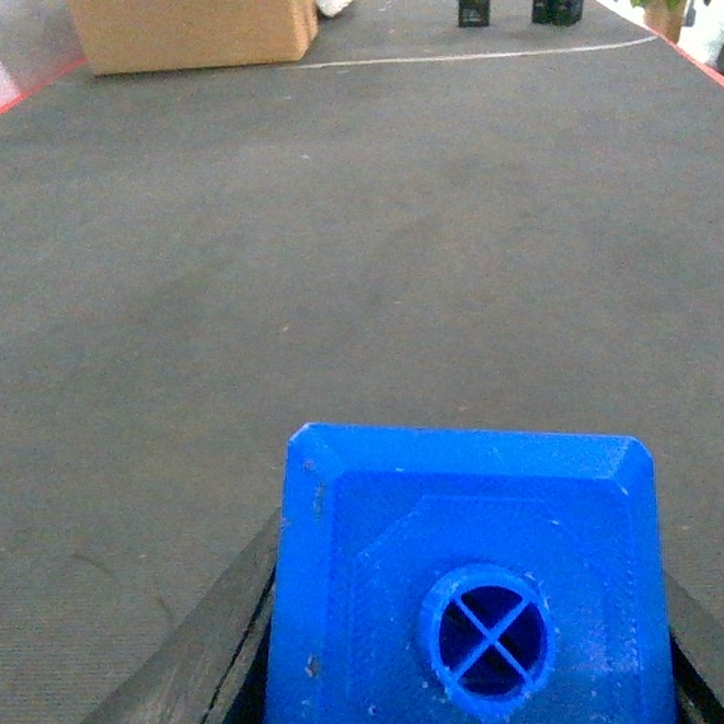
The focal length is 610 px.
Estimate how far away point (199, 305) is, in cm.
57.5
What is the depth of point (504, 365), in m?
0.477
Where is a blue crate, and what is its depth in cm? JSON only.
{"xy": [468, 576], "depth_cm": 6.5}
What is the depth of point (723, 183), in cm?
70.9
